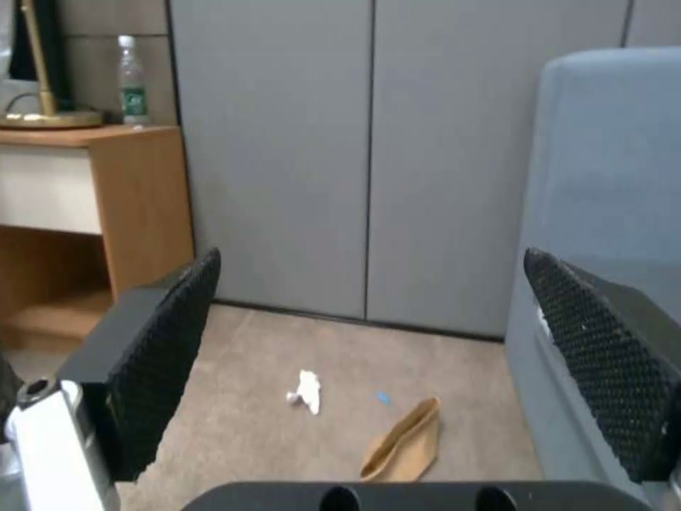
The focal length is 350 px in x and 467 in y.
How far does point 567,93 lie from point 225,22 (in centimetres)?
81.7

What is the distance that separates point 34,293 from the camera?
3.293 ft

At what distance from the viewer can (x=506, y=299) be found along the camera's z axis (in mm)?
980

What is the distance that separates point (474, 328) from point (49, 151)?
1109 mm

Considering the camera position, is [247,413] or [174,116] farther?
[174,116]

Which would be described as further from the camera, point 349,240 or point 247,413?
point 349,240

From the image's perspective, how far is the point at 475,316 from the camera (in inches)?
40.18

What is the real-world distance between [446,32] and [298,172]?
469mm

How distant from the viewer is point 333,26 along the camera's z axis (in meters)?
0.862

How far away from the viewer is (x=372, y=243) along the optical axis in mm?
1022

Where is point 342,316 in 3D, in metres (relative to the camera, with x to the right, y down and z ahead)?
(0.008, 0.147, 1.120)

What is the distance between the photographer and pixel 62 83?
1.044 m

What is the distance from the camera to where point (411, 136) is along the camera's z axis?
2.962 feet

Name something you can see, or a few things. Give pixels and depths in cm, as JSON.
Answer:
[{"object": "white tissue", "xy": [307, 390], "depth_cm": 84.7}, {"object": "crumpled brown paper bag", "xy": [405, 450], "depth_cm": 70.0}]

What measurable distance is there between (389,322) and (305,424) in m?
0.414

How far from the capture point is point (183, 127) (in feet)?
3.387

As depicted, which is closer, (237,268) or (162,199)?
(162,199)

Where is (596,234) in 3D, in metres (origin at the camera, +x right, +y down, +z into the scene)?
(0.498, -0.031, 0.666)
